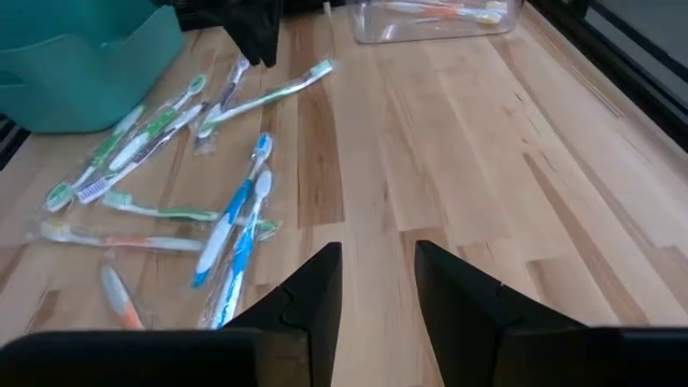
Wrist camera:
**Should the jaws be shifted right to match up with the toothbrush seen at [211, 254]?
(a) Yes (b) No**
b

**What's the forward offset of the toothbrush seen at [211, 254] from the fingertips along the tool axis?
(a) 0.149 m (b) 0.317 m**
a

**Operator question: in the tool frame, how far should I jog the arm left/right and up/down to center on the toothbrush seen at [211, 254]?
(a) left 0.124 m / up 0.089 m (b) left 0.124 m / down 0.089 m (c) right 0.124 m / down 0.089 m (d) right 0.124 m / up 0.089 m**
b

